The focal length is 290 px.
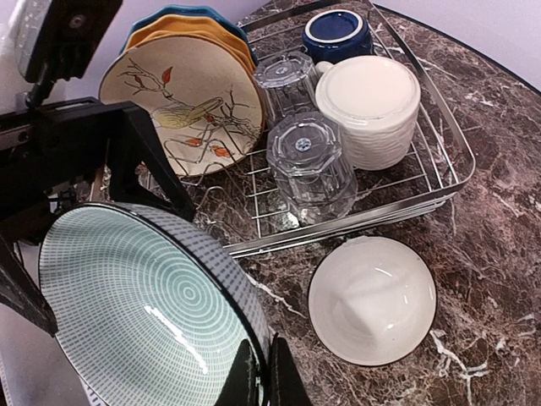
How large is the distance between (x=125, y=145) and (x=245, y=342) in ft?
0.441

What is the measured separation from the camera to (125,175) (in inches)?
6.79

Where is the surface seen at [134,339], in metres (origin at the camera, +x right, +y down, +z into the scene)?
(-0.064, 0.068, 0.125)

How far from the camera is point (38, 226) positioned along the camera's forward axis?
13.4 centimetres

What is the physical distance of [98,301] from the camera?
11.9 cm

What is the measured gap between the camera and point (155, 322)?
13.0 cm

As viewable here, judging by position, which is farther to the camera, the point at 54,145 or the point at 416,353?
the point at 416,353

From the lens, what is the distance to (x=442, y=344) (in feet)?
0.750

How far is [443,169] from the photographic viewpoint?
0.295 meters

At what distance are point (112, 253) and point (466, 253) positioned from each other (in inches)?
12.45

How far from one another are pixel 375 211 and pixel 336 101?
0.366 feet

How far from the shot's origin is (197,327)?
12.6cm

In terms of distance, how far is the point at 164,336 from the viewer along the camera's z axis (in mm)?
129

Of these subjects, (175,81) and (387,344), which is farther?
(175,81)

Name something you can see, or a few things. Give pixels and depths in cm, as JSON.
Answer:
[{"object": "pale-teal bowl", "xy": [144, 314], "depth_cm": 12.9}, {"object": "dish rack", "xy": [406, 204], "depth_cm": 19.3}, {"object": "white bowl", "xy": [372, 299], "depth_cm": 24.5}, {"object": "counter", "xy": [499, 255], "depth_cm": 23.7}]

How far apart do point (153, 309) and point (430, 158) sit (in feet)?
1.075

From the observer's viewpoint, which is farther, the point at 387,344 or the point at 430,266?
the point at 430,266

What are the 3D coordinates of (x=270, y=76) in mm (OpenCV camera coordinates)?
(8, -134, 286)
